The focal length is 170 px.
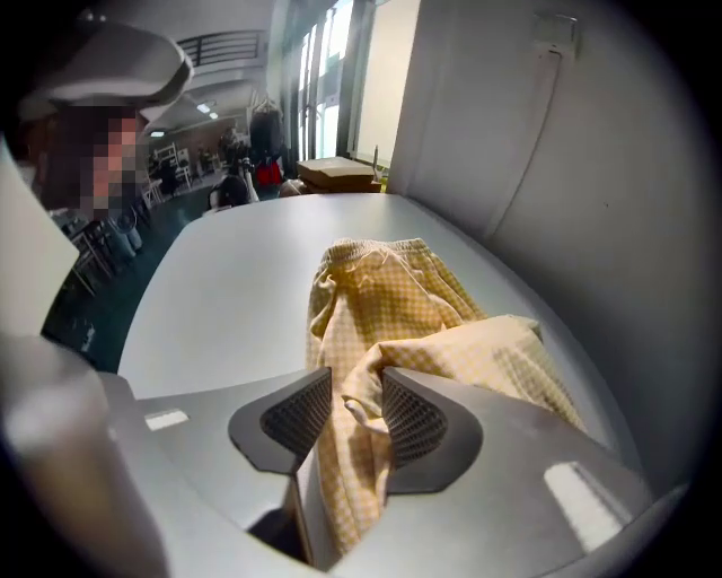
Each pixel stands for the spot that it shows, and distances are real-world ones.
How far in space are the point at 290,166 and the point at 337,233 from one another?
2903 mm

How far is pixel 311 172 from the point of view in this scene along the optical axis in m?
0.466

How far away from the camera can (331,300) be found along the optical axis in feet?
0.457

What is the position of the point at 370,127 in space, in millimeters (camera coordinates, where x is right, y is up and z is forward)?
(71, 1055, 888)

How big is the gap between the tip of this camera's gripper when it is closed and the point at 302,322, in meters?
0.070

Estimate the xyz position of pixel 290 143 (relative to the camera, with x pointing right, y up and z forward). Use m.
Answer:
(-1.056, 2.150, 2.036)

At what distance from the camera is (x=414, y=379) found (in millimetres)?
83

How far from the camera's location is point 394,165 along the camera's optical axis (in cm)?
47.2

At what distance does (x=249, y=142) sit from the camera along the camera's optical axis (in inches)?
69.60

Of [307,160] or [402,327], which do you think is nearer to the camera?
[402,327]

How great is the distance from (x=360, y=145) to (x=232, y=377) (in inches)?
57.98

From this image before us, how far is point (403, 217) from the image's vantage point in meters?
0.358

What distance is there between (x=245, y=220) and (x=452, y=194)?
1.592 ft

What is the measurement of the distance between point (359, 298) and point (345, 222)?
0.210 meters

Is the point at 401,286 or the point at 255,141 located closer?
the point at 401,286

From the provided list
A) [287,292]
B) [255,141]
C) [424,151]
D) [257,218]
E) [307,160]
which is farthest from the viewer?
[255,141]

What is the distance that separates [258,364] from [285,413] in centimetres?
7.9

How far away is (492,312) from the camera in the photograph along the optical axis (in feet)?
0.611

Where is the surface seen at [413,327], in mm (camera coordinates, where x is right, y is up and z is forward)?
(45, -36, 137)

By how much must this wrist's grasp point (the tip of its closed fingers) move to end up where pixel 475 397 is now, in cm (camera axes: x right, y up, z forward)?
(5.7, 0.4, -4.9)

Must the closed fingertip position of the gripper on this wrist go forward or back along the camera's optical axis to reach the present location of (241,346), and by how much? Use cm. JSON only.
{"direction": "forward", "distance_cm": 2.3}

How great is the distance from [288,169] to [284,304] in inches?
122.22

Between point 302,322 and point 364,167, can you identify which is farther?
point 364,167

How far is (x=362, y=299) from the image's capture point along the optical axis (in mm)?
140

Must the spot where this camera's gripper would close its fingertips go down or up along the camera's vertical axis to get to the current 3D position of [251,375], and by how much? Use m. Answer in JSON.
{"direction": "down", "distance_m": 0.020}

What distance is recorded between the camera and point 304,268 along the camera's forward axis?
8.17 inches

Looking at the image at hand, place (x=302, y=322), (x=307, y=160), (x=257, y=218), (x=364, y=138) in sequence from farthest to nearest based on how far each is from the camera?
(x=364, y=138)
(x=307, y=160)
(x=257, y=218)
(x=302, y=322)
